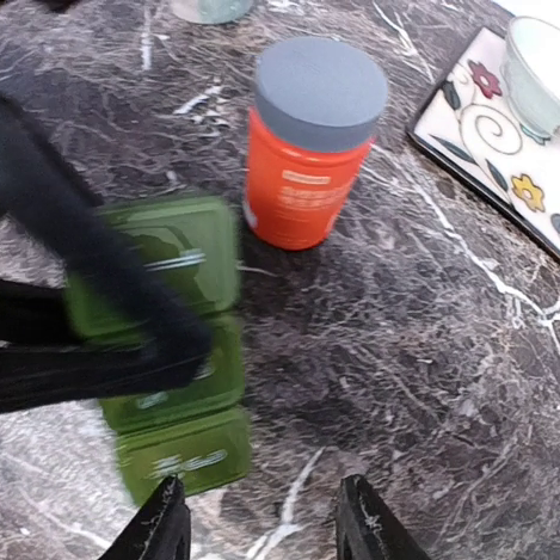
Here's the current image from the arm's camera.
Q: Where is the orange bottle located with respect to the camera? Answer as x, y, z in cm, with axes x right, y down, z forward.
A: (2.1, -7.1, 13.4)
